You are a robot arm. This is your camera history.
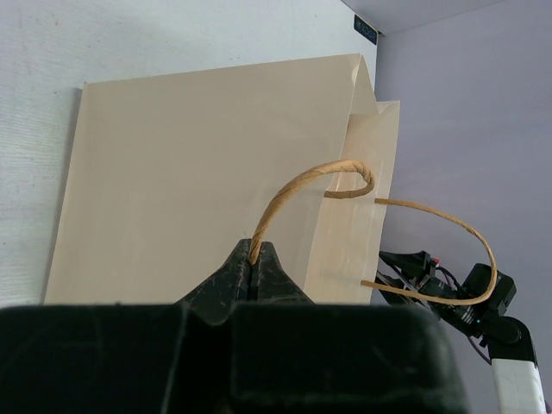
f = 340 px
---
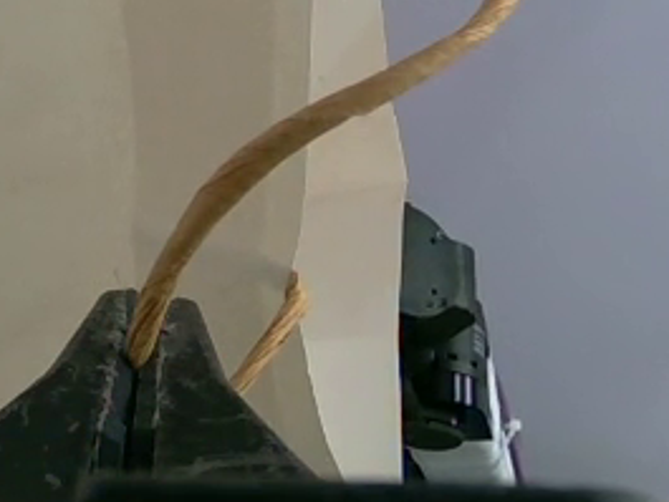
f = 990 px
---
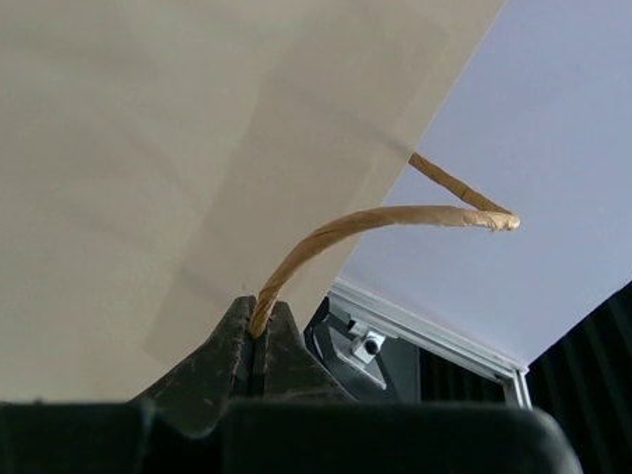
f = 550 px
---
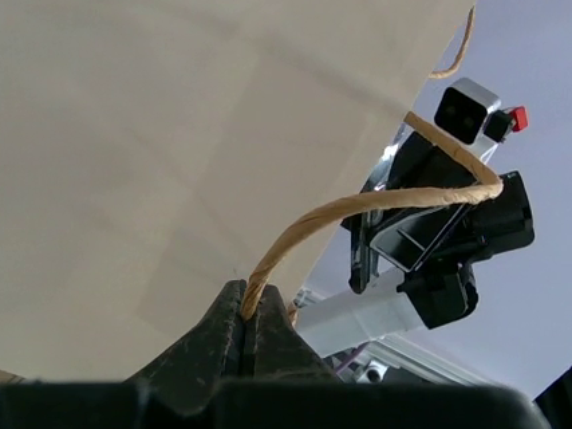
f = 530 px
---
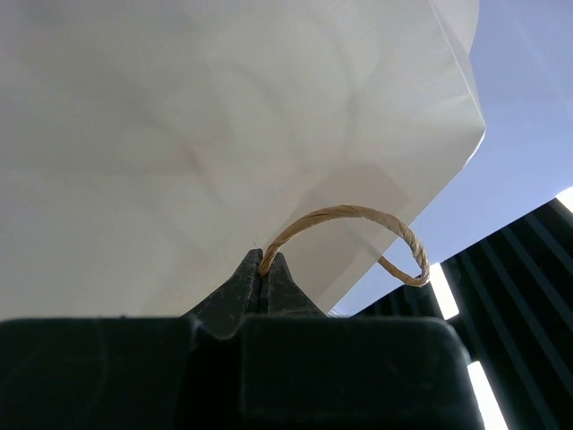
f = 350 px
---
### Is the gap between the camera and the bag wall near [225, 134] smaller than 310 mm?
yep

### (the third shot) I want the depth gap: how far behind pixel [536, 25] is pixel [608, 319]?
1904 mm.

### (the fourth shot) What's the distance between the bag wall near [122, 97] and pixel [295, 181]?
Best guess: 66 mm.

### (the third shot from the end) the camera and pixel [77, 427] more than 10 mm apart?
yep

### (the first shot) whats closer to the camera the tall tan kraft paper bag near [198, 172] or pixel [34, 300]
That's the tall tan kraft paper bag near [198, 172].

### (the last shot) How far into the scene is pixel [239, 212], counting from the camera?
Roughly 189 mm from the viewpoint.

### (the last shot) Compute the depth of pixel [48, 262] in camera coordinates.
Maybe 178 mm.

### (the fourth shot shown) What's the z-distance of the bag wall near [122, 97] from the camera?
Somewhere near 179 mm.

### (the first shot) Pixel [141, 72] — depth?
Estimated at 434 mm.

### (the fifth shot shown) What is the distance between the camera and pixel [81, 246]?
It's about 182 mm away.

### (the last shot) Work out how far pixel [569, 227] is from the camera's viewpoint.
2052 mm from the camera.

